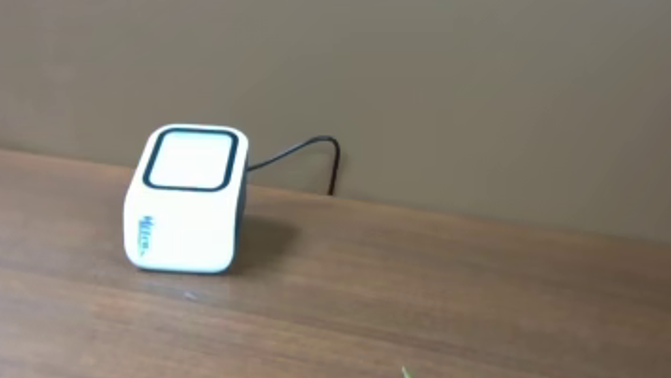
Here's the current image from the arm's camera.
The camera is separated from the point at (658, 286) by 51.8 cm.
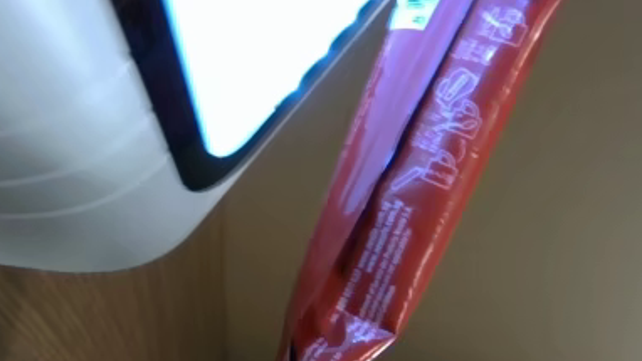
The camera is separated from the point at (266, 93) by 9.1 cm.
